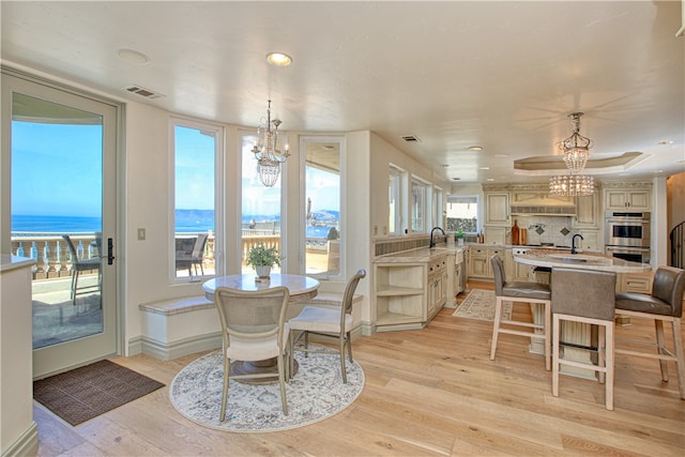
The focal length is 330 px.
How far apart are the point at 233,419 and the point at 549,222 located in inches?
312

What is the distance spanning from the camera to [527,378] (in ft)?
9.49

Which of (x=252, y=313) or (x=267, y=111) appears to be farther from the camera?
(x=267, y=111)

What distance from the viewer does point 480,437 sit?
2.07 metres

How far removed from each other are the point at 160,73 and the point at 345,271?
271 cm

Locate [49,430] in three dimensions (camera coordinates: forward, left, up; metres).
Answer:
(2.06, 1.80, -1.24)

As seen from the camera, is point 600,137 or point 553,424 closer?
point 553,424

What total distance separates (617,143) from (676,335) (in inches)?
112

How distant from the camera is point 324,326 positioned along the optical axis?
2.80 metres

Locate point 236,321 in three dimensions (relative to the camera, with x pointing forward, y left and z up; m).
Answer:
(2.24, 0.71, -0.62)

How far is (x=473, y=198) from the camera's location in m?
8.52

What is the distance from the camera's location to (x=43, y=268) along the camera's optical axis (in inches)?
108

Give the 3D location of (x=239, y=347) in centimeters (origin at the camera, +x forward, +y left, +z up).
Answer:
(226, 70, -80)

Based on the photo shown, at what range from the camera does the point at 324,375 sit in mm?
2859

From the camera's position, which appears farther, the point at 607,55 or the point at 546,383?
the point at 546,383

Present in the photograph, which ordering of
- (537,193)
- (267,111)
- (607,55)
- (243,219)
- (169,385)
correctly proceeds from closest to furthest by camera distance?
(607,55) → (169,385) → (267,111) → (243,219) → (537,193)

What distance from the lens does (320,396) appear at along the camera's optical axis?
251cm

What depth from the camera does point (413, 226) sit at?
6.10 metres

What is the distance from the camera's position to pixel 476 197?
8.44 m

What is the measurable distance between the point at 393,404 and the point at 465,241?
21.4 feet

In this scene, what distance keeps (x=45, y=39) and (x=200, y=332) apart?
2.57 metres

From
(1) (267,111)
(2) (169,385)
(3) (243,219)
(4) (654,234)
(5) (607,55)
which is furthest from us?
(4) (654,234)

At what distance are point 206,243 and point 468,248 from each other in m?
5.77
